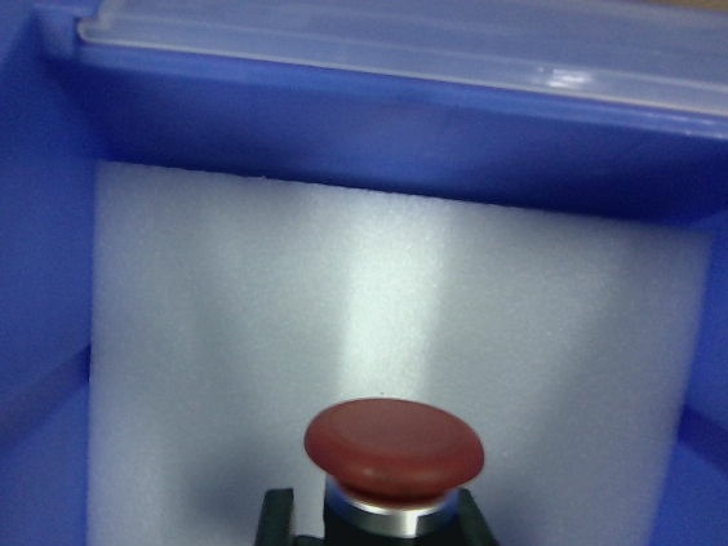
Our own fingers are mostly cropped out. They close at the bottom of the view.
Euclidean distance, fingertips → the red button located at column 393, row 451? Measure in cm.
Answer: 3.8 centimeters
